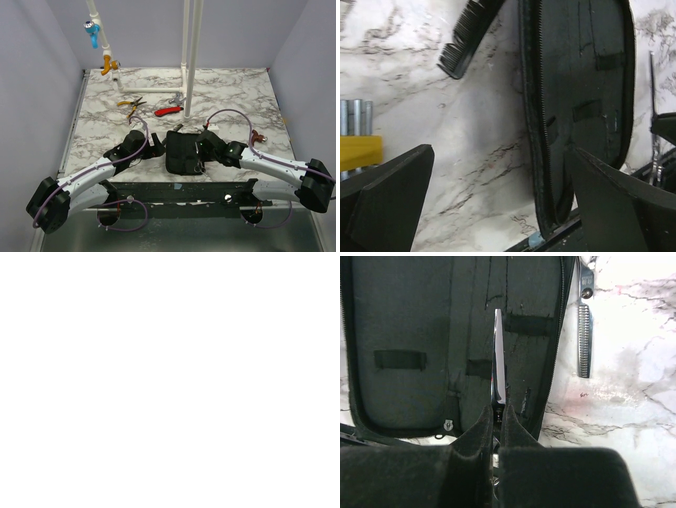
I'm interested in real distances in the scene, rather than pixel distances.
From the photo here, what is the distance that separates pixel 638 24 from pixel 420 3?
10.80 inches

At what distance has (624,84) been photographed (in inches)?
11.52

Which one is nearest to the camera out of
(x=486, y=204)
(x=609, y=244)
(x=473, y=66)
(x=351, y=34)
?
(x=609, y=244)

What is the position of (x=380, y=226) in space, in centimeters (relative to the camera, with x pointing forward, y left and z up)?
(9.2, 4.6, -3.6)

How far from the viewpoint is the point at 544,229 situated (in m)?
0.196

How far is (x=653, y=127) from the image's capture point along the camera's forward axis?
9.50 inches

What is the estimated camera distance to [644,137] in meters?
0.371

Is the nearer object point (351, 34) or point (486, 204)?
point (351, 34)

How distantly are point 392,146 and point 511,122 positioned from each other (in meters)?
0.099

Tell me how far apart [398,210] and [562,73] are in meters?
0.193

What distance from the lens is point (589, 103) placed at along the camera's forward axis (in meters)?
0.273

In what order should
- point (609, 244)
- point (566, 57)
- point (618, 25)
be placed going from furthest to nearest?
point (618, 25) → point (566, 57) → point (609, 244)

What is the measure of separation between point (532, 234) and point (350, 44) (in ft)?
0.815

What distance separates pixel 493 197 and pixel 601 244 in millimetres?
140

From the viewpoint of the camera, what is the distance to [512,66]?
22.0 centimetres

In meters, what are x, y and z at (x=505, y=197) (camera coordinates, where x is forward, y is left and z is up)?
(0.237, 0.002, -0.066)

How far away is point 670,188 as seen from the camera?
1.415 feet

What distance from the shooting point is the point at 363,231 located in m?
0.081

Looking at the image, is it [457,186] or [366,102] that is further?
[457,186]

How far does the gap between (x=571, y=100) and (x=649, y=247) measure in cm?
20.4

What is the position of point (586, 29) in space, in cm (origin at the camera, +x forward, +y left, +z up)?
(25.5, -7.8, 9.8)

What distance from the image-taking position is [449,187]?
203 millimetres

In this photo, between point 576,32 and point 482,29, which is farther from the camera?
point 576,32
